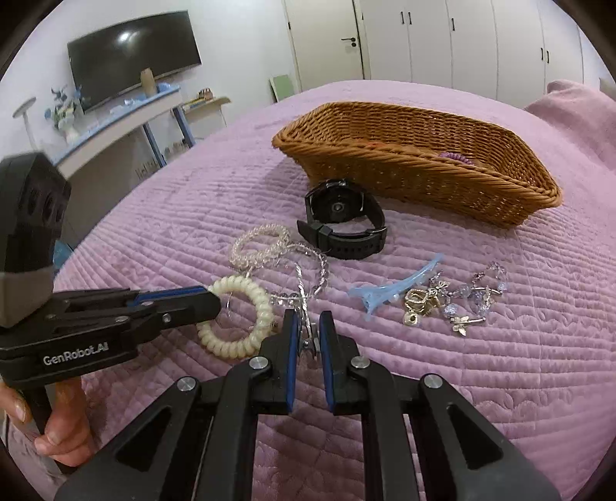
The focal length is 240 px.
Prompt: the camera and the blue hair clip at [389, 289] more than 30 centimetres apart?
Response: No.

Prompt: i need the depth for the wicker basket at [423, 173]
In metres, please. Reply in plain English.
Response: The wicker basket at [423, 173] appears at a camera distance of 0.166 metres.

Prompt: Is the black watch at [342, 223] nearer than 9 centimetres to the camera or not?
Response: No.

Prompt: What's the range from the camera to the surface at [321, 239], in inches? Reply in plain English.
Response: Looking through the camera, the surface at [321, 239] is about 6.7 inches away.

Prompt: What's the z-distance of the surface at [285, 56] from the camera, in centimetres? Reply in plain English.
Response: From the lens, the surface at [285, 56] is about 192.5 centimetres away.

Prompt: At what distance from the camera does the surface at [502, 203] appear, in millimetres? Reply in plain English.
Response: Measured from the camera, the surface at [502, 203] is 147 millimetres away.

